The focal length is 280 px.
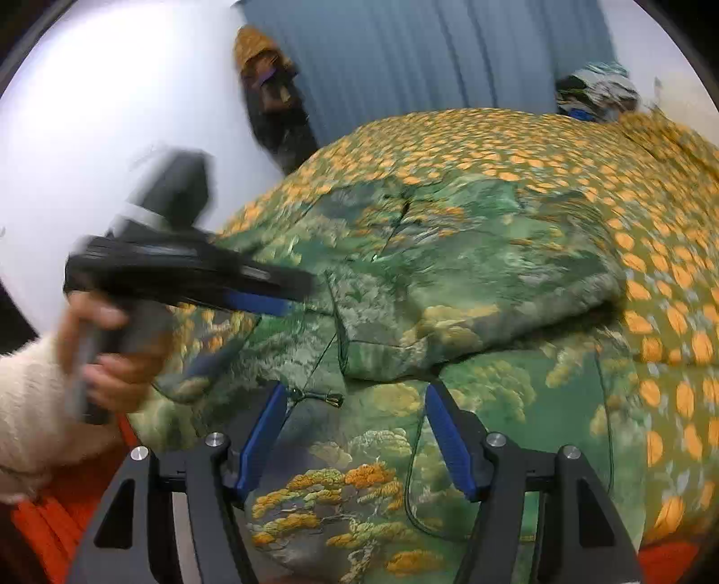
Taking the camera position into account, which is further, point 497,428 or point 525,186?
point 525,186

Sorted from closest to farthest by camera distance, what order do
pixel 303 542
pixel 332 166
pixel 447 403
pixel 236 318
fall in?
pixel 447 403 < pixel 303 542 < pixel 236 318 < pixel 332 166

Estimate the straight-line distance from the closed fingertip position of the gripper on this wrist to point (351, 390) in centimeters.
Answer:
7.8

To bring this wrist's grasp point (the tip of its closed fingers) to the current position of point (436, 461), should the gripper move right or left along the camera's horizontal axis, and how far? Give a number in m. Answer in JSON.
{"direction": "right", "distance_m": 0.049}

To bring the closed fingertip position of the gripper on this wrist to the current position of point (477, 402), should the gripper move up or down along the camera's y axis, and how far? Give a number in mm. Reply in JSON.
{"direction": "down", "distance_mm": 24}

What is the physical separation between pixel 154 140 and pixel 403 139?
1.642 metres

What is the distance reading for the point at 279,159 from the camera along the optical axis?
2.289 m

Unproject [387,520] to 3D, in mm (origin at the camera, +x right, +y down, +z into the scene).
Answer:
(20, 120, 123)

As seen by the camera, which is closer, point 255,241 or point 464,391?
point 464,391

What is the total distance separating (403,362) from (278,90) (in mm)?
2378

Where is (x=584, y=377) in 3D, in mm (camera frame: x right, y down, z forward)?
(165, 47, 139)

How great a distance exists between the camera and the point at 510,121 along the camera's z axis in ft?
2.939

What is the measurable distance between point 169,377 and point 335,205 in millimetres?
397

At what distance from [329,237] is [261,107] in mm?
2124

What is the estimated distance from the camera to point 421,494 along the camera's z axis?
0.425 ft

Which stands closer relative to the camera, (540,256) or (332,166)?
(540,256)

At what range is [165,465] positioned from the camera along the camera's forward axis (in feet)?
0.204

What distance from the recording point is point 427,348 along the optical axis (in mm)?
190

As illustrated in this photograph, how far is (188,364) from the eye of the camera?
0.277m

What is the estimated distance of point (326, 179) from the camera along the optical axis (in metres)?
0.758

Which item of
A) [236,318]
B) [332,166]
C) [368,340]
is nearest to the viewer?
[368,340]

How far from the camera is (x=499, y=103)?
4.803 feet

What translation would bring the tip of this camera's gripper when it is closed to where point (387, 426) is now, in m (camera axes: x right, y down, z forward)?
(0.022, 0.042, 0.044)

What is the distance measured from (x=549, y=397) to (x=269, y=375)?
0.226 metres

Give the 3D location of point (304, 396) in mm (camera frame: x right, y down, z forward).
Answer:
(-38, 69, 210)

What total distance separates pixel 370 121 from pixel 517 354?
8.297 ft

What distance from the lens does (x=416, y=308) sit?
0.713 feet
